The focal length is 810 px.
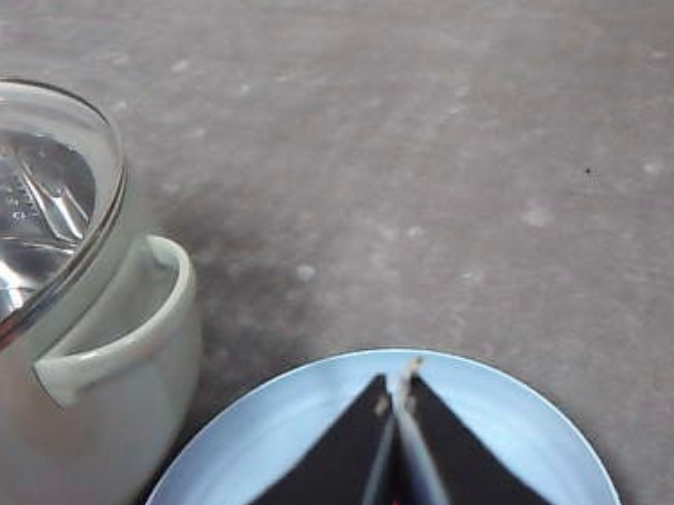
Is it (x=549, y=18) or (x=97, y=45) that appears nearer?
(x=549, y=18)

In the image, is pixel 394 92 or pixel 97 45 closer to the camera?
pixel 394 92

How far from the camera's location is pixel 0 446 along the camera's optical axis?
29.2cm

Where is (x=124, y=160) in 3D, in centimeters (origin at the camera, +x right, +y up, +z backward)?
(-9.0, 3.9, -35.3)

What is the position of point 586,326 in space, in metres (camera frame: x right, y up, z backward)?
(0.131, -0.039, -0.419)

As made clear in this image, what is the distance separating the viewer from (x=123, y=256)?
32.4 centimetres

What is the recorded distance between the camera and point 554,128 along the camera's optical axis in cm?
55.7

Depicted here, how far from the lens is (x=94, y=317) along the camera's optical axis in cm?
31.0

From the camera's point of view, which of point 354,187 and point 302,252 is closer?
point 302,252

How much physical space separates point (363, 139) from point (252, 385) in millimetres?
228

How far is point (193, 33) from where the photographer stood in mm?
762

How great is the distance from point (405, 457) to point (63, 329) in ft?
0.714

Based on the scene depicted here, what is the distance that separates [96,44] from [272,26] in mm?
167

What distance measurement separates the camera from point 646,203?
0.482 meters

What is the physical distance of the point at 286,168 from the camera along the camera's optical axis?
0.572 metres

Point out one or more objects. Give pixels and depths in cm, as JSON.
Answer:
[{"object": "blue plate", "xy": [536, 442], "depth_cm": 35.7}]

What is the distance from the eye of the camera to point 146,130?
0.641 meters

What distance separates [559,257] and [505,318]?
57 mm
